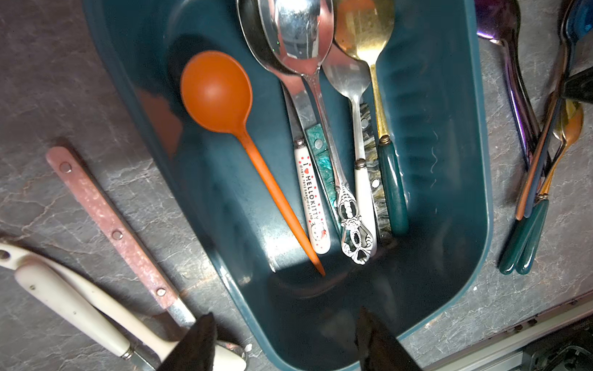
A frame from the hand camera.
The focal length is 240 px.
Guess how far the storage box located at <443, 121> is from the lens.
1. 0.34 m 2. 0.08 m 3. 0.16 m
Answer:
3. 0.16 m
Guess how far the spot at <196, 301> is from the lens.
1. 0.19 m 2. 0.30 m
Answer:
1. 0.19 m
Guess how far the spot at <186, 91> is from the lens.
1. 0.14 m 2. 0.06 m 3. 0.09 m
Answer:
1. 0.14 m
Guess how far the spot at <182, 296> is from the lens.
1. 0.39 m 2. 0.18 m 3. 0.08 m 4. 0.84 m
Answer:
2. 0.18 m
Guess how far the spot at <486, 330> is from the lens.
1. 0.56 m 2. 0.31 m
Answer:
2. 0.31 m
Guess how far the spot at <350, 118> is from the lens.
1. 0.45 m 2. 0.19 m 3. 0.29 m
Answer:
2. 0.19 m
